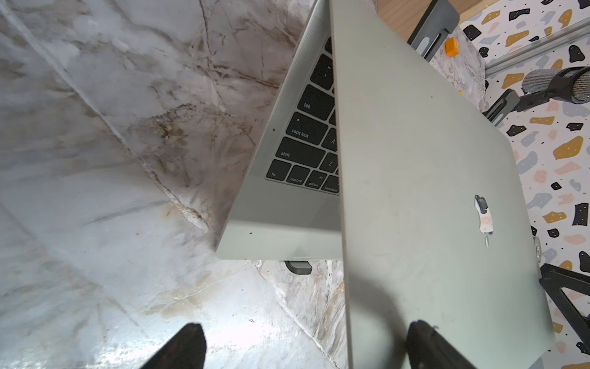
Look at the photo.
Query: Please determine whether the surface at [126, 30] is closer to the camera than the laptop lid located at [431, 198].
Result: No
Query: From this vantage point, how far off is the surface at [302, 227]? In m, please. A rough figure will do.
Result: 0.24 m
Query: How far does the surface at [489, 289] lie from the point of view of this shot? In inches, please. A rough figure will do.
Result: 6 in
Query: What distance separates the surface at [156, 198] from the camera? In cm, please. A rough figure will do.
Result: 21 cm
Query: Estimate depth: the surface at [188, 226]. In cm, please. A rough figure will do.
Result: 22 cm
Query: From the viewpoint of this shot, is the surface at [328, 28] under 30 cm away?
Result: Yes
